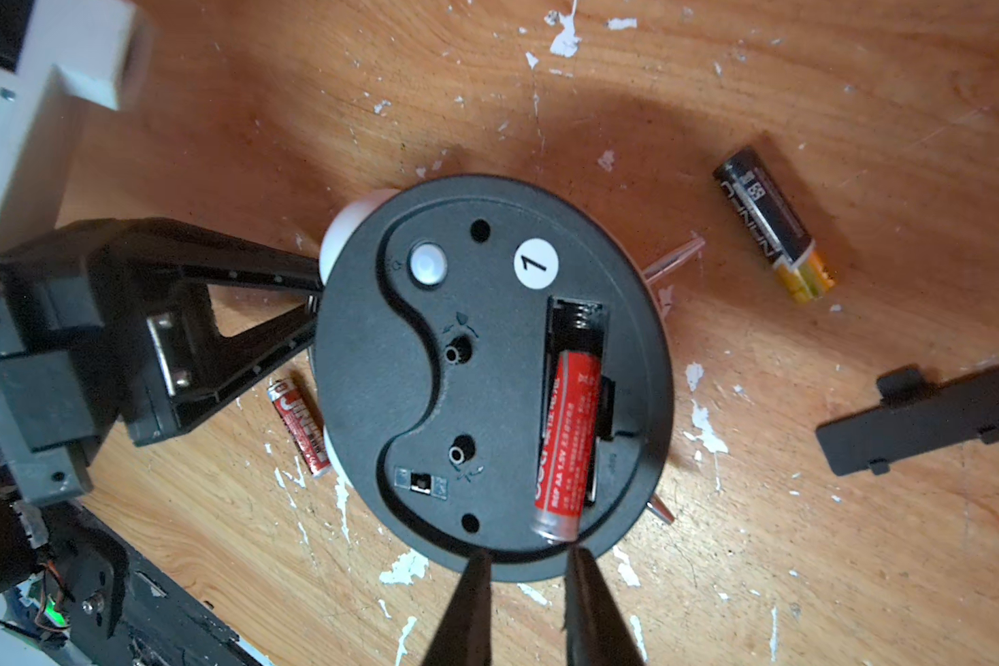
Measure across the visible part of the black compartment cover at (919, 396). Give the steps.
Real size ≈ 2.5 cm
Edges: (911, 366), (934, 449)
Apparent size = √((934 − 911)² + (449 − 366)²) = 86 px
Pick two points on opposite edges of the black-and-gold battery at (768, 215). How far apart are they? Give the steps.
Real size ≈ 4.9 cm
Edges: (731, 155), (819, 296)
Apparent size = √((819 − 731)² + (296 − 155)²) = 166 px
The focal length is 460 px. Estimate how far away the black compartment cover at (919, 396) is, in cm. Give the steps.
Distance from the camera = focal length × real size / apparent size = 460 × 2.5 / 86 = 13.4 cm
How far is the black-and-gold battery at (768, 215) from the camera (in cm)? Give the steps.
Distance from the camera = focal length × real size / apparent size = 460 × 4.9 / 166 = 13.6 cm
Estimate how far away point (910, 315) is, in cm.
14.3
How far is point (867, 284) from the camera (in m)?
0.146
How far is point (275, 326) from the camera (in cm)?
18.8
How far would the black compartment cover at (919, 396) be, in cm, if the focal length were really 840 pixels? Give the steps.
Distance from the camera = focal length × real size / apparent size = 840 × 2.5 / 86 = 24.4 cm
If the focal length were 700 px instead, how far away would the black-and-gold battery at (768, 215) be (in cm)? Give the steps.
Distance from the camera = focal length × real size / apparent size = 700 × 4.9 / 166 = 20.7 cm
